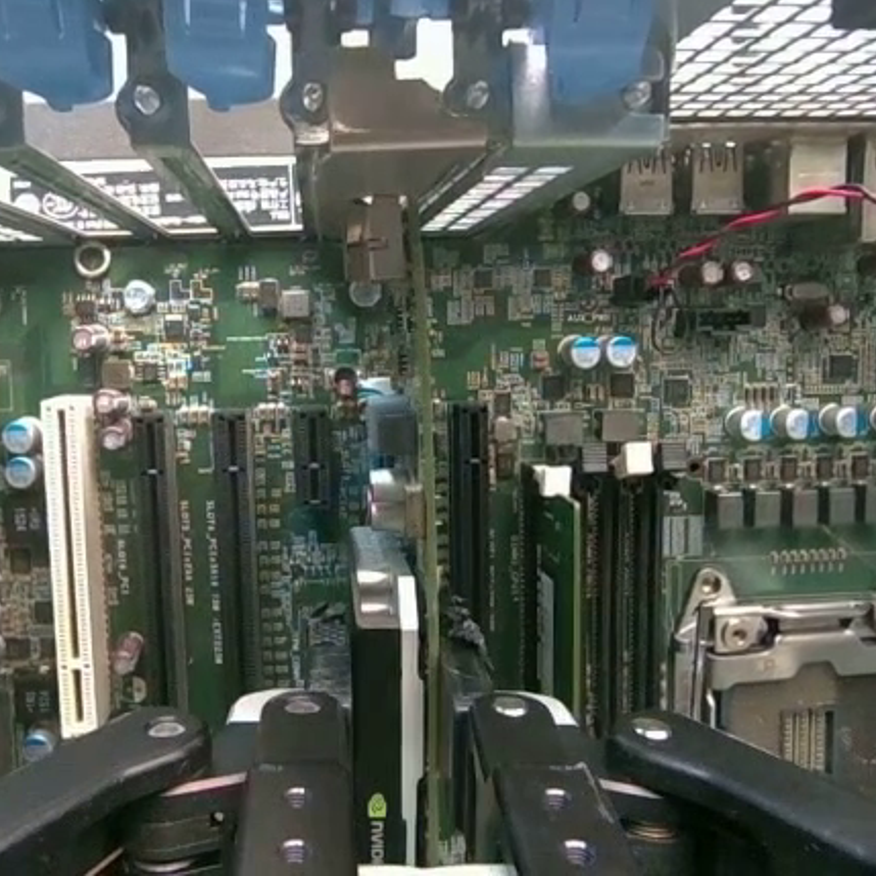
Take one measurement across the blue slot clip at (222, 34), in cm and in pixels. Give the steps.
Actual size ≈ 1.1 cm
Opposite edges: (163, 37), (268, 32)
Apparent size = √((268 - 163)² + (37 - 32)²) = 105 px
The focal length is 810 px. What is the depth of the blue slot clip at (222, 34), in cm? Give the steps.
Distance = focal length × actual size / apparent size = 810 × 1.1 / 105 = 8.5 cm
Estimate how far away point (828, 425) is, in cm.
21.3
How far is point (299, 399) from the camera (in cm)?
21.1
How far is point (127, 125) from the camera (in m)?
0.10
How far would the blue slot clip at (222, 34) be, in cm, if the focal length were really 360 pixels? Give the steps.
Distance = focal length × actual size / apparent size = 360 × 1.1 / 105 = 3.8 cm
